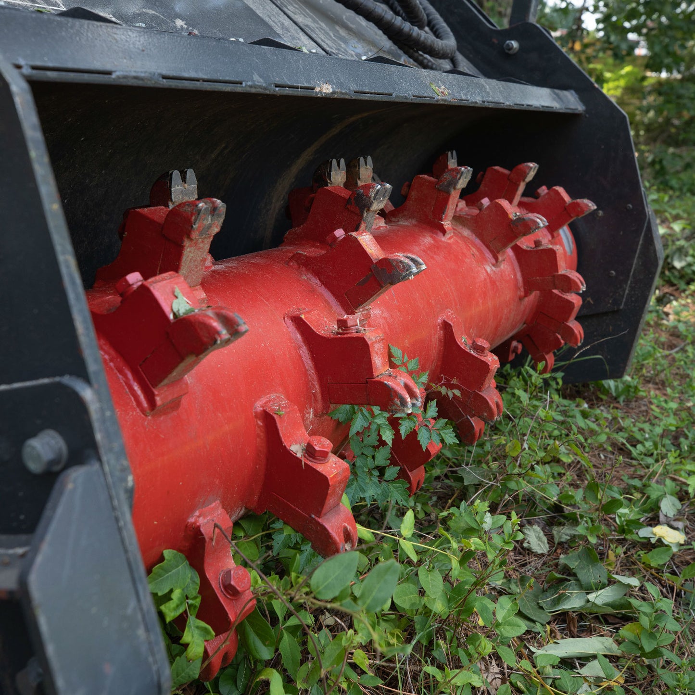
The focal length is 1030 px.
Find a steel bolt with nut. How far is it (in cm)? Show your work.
Position in the image: (44, 452)
Opposite edges: (24, 463), (65, 442)
Apparent size = sqrt((65 - 24)^2 + (463 - 442)^2) = 46 px
Physical size ≈ 3.4 cm
Distance = focal length * physical size / apparent size = 1030 * 3.4 / 46 = 76.1 cm
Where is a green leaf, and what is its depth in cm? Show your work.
Position in the image: (580, 648)
Opposite edges: (532, 648), (617, 646)
Apparent size = sqrt((617 - 532)^2 + (648 - 646)^2) = 85 px
Physical size ≈ 9.7 cm
Distance = focal length * physical size / apparent size = 1030 * 9.7 / 85 = 117.5 cm
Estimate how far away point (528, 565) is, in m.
1.316
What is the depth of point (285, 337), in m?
1.030
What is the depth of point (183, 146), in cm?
115.3
